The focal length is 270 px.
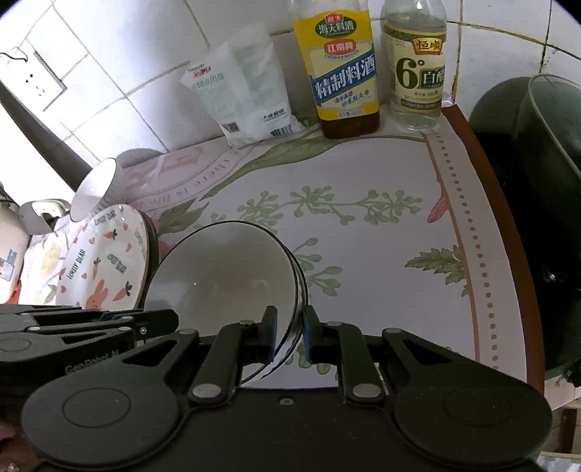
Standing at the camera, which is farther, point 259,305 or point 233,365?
point 259,305

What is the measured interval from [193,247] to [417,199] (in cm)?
21.4

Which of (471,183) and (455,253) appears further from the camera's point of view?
(471,183)

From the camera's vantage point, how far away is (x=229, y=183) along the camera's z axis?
0.32m

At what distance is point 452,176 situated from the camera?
246 millimetres

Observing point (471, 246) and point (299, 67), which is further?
point (299, 67)

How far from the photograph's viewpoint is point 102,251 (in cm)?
31.1

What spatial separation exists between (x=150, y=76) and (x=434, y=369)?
404 millimetres

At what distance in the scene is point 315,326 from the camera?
0.337ft

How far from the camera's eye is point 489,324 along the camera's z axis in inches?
7.02

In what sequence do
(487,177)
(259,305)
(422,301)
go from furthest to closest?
(487,177) > (422,301) > (259,305)

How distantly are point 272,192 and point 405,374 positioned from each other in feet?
0.85

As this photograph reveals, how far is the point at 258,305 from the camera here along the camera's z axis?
176 mm

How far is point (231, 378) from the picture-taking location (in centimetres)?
6.3

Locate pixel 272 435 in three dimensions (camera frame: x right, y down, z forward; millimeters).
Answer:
(-3, 36, 44)

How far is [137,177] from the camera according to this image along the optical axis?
1.290 feet

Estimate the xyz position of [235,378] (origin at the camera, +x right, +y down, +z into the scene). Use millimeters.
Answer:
(-14, 33, 66)

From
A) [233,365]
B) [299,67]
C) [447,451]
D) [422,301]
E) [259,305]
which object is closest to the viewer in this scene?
[447,451]

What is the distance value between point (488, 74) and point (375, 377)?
40.9 cm

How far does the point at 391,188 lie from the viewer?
26.1cm

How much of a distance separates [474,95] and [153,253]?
463 millimetres

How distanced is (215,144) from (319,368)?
32.9 centimetres

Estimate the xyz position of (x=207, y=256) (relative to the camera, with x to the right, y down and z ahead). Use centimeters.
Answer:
(-5.8, 0.2, 19.1)
